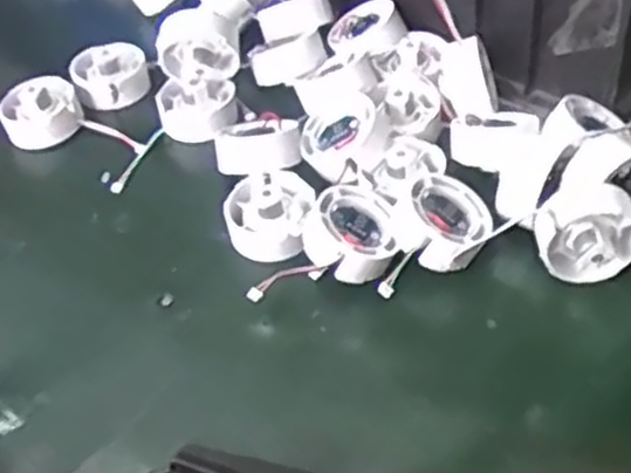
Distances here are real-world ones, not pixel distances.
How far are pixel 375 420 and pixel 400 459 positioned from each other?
24mm

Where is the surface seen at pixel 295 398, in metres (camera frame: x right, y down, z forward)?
(-0.010, 0.084, 0.455)

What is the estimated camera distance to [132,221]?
0.566 meters

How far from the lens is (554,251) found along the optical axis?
1.578 feet

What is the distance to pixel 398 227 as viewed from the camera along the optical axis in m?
0.507

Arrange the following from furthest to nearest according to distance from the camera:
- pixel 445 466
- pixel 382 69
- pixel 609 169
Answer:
pixel 382 69
pixel 609 169
pixel 445 466

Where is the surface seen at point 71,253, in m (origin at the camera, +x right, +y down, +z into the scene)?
(-0.152, 0.011, 0.548)

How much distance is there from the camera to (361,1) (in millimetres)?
652

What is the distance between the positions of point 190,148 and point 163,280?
0.120 meters

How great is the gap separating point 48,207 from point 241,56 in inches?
6.76

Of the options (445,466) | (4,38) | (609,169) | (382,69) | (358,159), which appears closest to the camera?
(445,466)

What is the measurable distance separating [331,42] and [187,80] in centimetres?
10.7

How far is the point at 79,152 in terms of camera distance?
0.622m

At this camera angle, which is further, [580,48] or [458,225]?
[580,48]

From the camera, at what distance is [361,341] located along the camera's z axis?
47.5 cm

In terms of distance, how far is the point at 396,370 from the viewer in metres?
0.461

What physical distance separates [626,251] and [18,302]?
14.10 inches

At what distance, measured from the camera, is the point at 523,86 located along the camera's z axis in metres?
0.609

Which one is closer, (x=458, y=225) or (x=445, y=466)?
(x=445, y=466)

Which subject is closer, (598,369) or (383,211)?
(598,369)

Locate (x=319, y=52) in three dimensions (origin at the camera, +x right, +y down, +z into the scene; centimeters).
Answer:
(0.3, -13.2, 62.9)

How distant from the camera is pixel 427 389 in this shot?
453 millimetres

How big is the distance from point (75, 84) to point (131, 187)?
0.116 metres
